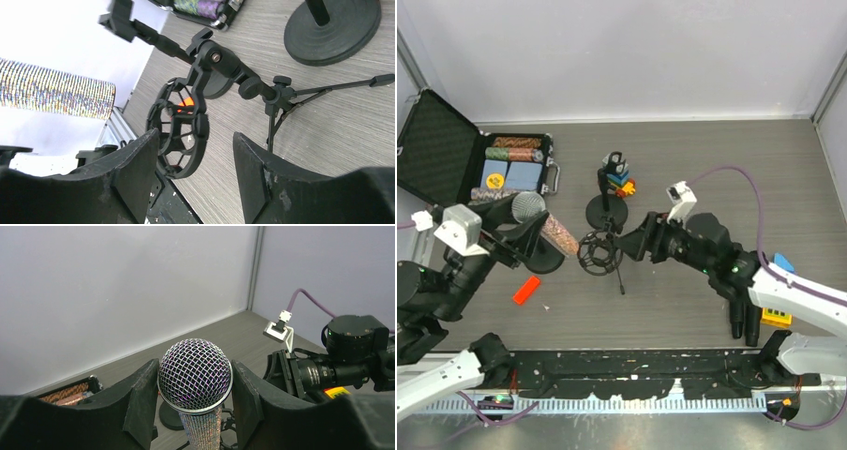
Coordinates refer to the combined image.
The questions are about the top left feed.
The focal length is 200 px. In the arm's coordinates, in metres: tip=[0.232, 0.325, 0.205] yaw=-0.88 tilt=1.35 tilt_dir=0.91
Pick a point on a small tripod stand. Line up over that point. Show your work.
Small tripod stand: at (279, 98)
Spot straight below the gripper: (199, 137)
Gap right in the picture: about 0.028 m
Gap up in the picture: about 0.062 m
Picture right, in the arm's axes = (cos(yaw), sin(yaw)) = (cos(-0.88), sin(-0.88)) = (0.637, -0.771)
Picture up, in the arm's axes = (-sin(yaw), cos(yaw)) = (0.771, 0.637)
Move = gap right * picture right + gap up * picture up = 0.028 * (0.637, -0.771) + 0.062 * (0.771, 0.637) = (0.066, 0.018) m
Goal = tip + move = (0.232, 0.325) + (0.066, 0.018) = (0.298, 0.343) m
Distance to move = sqrt(0.066^2 + 0.018^2) = 0.068 m
Lined up before moving (within 0.02 m)? 0.068 >= 0.02, so no
